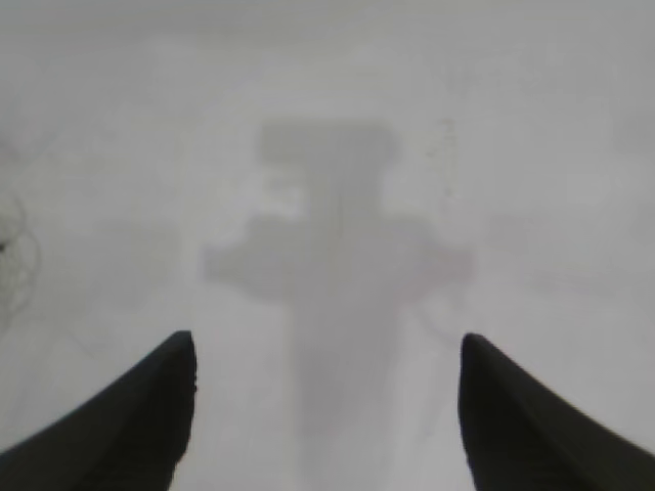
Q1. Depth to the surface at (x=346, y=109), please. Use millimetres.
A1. 327 millimeters

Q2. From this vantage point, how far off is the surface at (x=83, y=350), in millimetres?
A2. 338 millimeters

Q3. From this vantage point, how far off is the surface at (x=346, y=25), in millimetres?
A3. 322 millimeters

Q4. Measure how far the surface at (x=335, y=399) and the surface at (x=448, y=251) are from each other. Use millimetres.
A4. 121 millimeters

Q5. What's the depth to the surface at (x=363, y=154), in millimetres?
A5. 329 millimeters

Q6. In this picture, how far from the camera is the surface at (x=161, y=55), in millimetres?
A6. 324 millimeters

